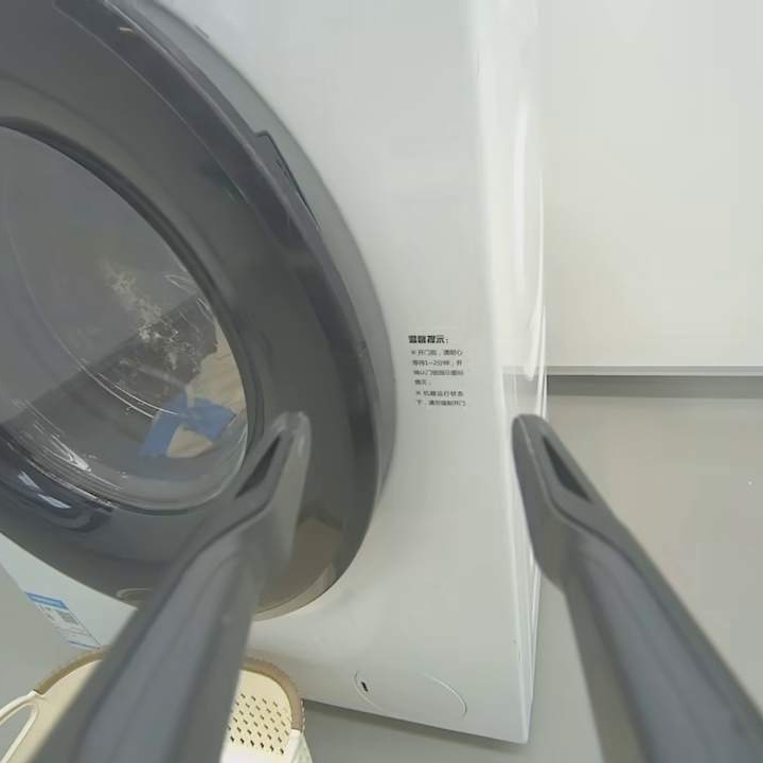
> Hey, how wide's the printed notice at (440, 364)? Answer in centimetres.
2.8 cm
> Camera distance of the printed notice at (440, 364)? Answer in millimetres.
268 mm
